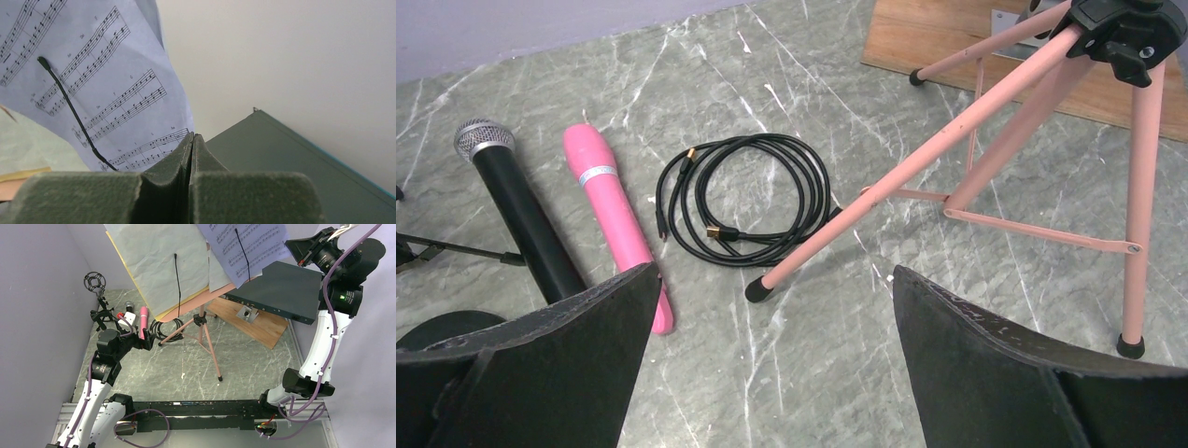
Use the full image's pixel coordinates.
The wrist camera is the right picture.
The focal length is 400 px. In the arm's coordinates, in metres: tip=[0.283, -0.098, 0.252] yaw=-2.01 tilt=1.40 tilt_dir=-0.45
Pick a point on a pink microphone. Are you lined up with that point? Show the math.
Pink microphone: pixel (610, 214)
Where the gripper would land, going straight down: (766, 377)
Offset right in the picture ≈ -0.154 m
Offset up in the picture ≈ 0.137 m
Picture right, in the arm's axes = (cos(yaw), sin(yaw)) = (cos(-2.01), sin(-2.01)) = (-0.425, -0.905)
Picture up, in the arm's axes = (-sin(yaw), cos(yaw)) = (0.905, -0.425)
Move = offset right × picture right + offset up × picture up = -0.154 × (-0.425, -0.905) + 0.137 × (0.905, -0.425) = (0.189, 0.081) m
Goal = tip + move = (0.283, -0.098) + (0.189, 0.081) = (0.472, -0.017) m
Length of the move = √(0.189² + 0.081²) = 0.206 m
Lined up (within 0.02 m)? 0.206 ≥ 0.02, so no
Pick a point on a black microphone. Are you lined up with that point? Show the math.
Black microphone: pixel (526, 219)
Where the gripper would land, going straight down: (766, 377)
Offset right in the picture ≈ -0.229 m
Offset up in the picture ≈ 0.127 m
Picture right, in the arm's axes = (cos(yaw), sin(yaw)) = (cos(-2.01), sin(-2.01)) = (-0.425, -0.905)
Picture up, in the arm's axes = (-sin(yaw), cos(yaw)) = (0.905, -0.425)
Move = offset right × picture right + offset up × picture up = -0.229 × (-0.425, -0.905) + 0.127 × (0.905, -0.425) = (0.212, 0.153) m
Goal = tip + move = (0.283, -0.098) + (0.212, 0.153) = (0.495, 0.055) m
Length of the move = √(0.212² + 0.153²) = 0.261 m
Lined up (within 0.02 m)? 0.261 ≥ 0.02, so no
